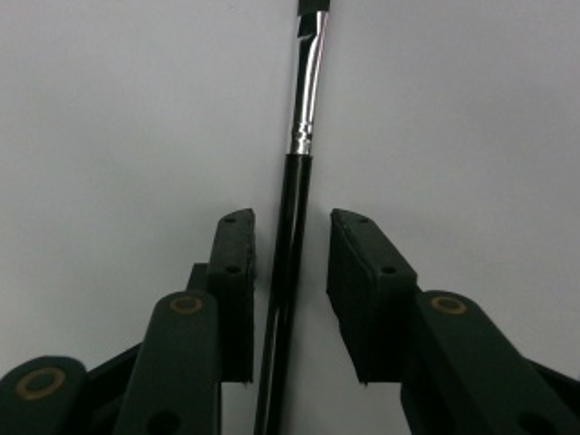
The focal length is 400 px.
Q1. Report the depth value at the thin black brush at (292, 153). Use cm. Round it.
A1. about 11 centimeters

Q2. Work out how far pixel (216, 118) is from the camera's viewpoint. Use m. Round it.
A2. about 0.11 meters

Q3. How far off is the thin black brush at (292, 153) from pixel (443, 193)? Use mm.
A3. about 45 millimeters

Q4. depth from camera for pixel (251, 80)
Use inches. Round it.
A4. about 4 inches

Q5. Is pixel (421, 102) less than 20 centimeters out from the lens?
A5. yes

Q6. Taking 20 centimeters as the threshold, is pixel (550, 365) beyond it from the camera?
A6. no

